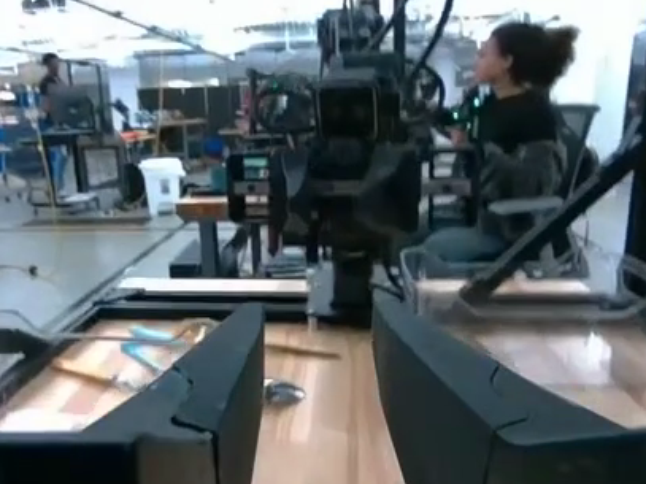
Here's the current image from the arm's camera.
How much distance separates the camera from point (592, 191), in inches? 25.6 in
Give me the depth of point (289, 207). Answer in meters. 0.338 m
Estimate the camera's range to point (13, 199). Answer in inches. 207.8 in
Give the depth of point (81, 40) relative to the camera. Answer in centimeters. 496.1 cm
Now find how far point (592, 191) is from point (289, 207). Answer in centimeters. 46.9 cm
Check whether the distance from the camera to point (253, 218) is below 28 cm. no
